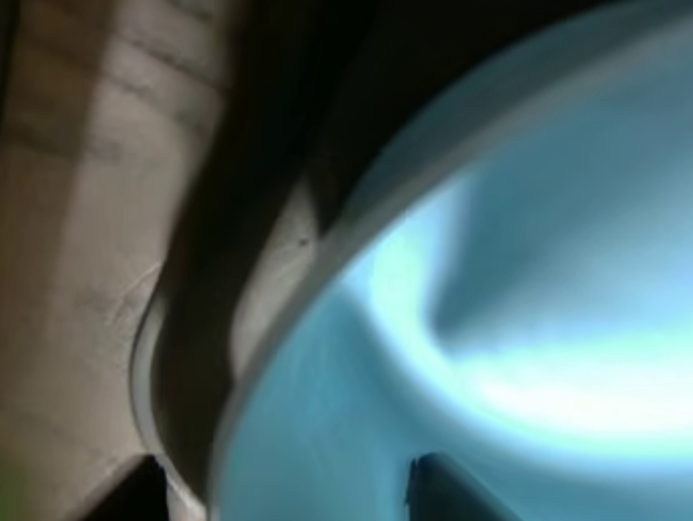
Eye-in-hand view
[request] Along the viewing direction, how far away is the surface at (635, 169)? (Unit: centimetres)
[reply] 9.7 centimetres
[request] Find which of the surface at (581, 481) and the surface at (342, 349) lies farther from the camera.
[reply] the surface at (581, 481)
[request] does the camera sit more than 4.7 centimetres from the surface at (159, 180)
Write 1 for yes and 0 for no.
[reply] 1
[request] What's the depth of the surface at (143, 413) in this frame? (Unit: centimetres)
[reply] 12.7 centimetres
[request] Range to the surface at (199, 391)? (Unit: centimetres)
[reply] 12.4 centimetres
[request] Find the distance between the surface at (549, 282) and the camera. (Unit: centimetres)
[reply] 10.6 centimetres
[request] How far is the surface at (635, 169) to the surface at (199, 391)? (Unit: centimetres)
[reply] 8.4 centimetres
